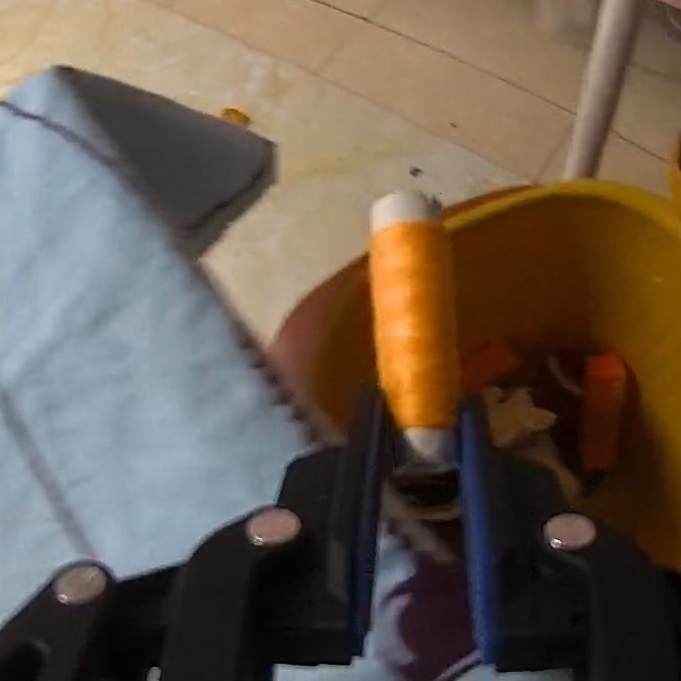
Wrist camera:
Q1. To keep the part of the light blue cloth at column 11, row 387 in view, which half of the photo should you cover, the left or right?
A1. Right

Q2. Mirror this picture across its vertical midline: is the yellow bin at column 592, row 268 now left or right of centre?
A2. Left

